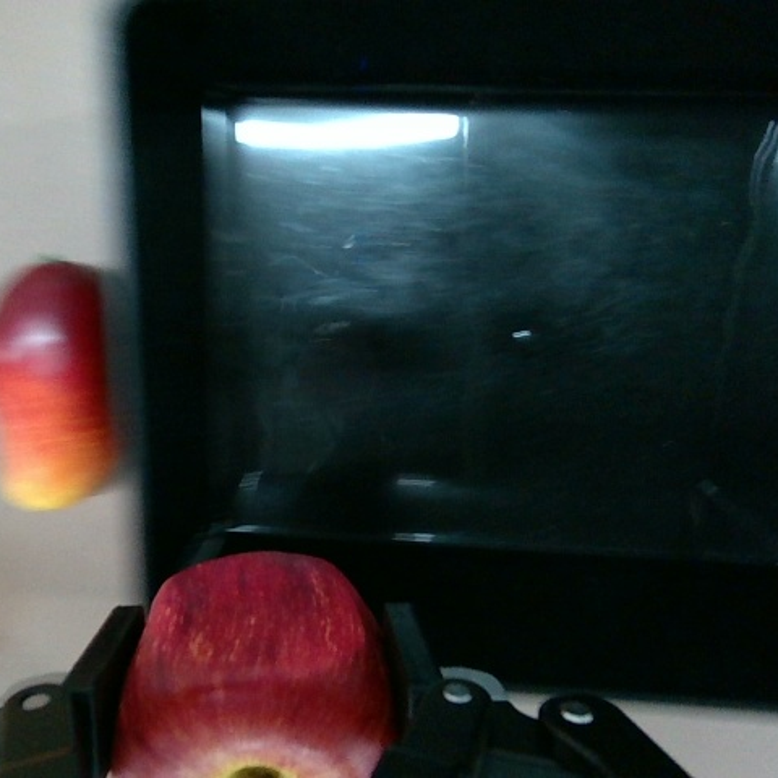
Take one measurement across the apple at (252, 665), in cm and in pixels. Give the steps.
True span ≈ 5.4 cm
Endpoints: (130, 665), (389, 665)
Apparent span = 389 - 130 = 259 px
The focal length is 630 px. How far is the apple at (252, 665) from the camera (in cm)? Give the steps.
Distance from the camera = focal length × true span / apparent span = 630 × 5.4 / 259 = 13.1 cm
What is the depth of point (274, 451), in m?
0.326
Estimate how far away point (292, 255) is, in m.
0.298
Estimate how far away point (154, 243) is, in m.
0.230
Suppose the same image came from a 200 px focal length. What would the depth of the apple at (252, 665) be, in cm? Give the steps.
Distance from the camera = focal length × true span / apparent span = 200 × 5.4 / 259 = 4.2 cm
